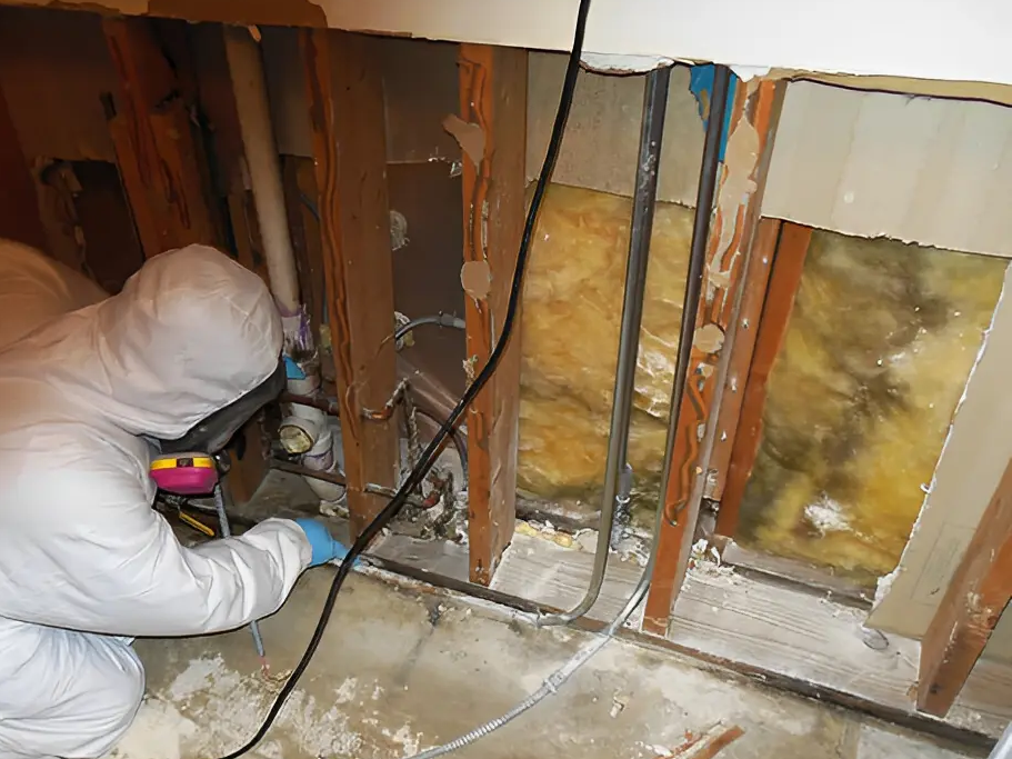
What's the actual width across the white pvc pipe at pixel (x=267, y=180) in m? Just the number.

0.05

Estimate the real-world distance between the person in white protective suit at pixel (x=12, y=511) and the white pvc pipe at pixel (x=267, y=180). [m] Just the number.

0.70

